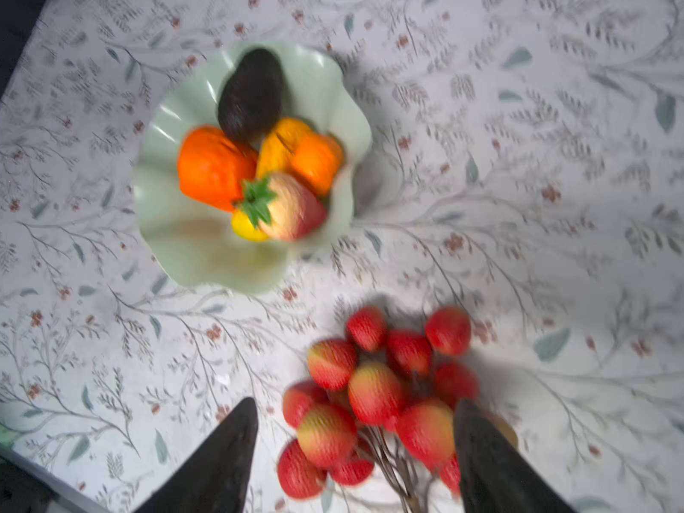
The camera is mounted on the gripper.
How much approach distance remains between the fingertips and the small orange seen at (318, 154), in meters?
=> 0.189 m
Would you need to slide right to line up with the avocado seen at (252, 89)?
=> no
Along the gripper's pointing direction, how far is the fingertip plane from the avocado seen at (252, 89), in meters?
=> 0.219 m
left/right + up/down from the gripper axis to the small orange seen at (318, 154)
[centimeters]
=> left: 3.0 cm; up: 4.6 cm
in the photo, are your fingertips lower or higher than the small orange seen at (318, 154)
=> lower
